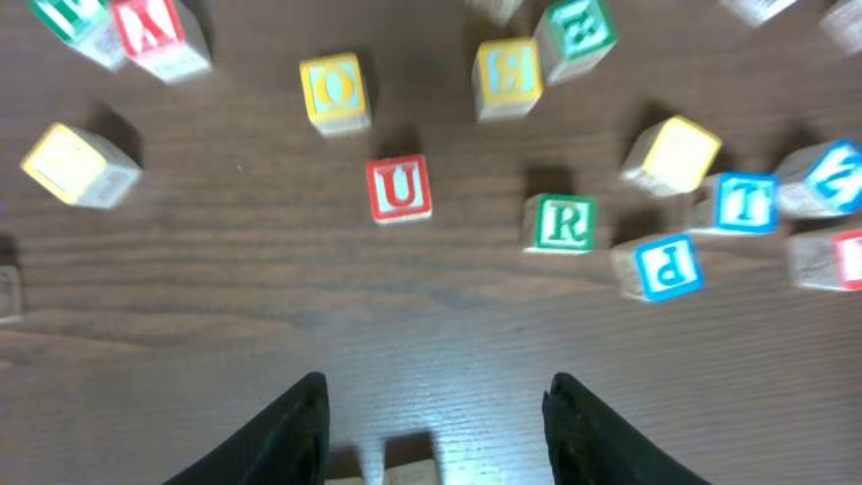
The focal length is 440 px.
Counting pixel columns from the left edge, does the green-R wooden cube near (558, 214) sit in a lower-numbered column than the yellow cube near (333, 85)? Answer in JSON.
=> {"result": "no"}
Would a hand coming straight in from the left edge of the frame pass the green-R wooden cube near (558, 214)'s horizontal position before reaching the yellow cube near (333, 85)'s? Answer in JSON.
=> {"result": "no"}
